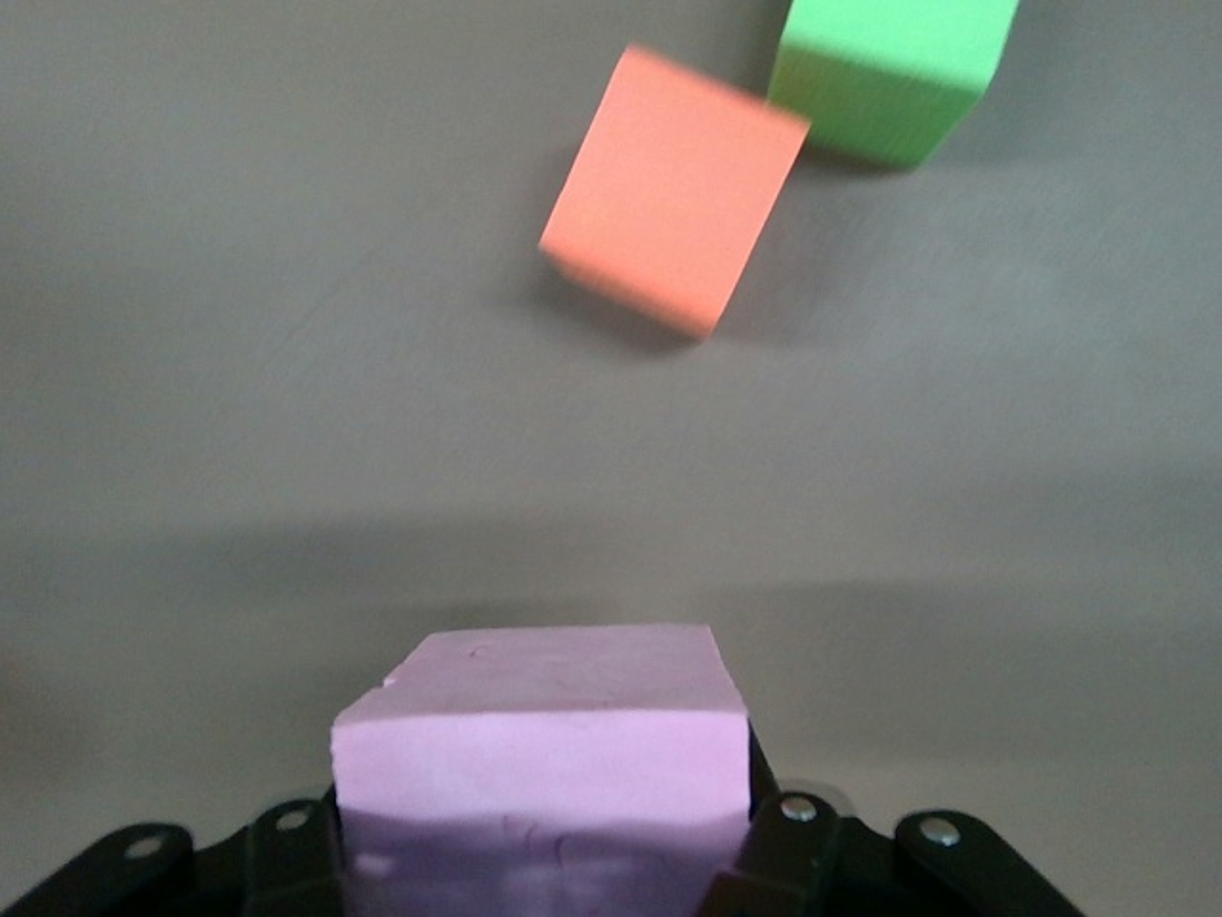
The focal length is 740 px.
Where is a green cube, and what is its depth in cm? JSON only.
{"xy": [892, 67], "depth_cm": 20.9}
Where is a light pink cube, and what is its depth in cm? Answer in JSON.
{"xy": [541, 757], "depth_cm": 10.5}
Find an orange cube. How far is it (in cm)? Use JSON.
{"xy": [673, 186], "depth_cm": 21.3}
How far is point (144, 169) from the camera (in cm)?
29.3
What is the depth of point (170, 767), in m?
0.306
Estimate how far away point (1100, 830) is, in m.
0.274
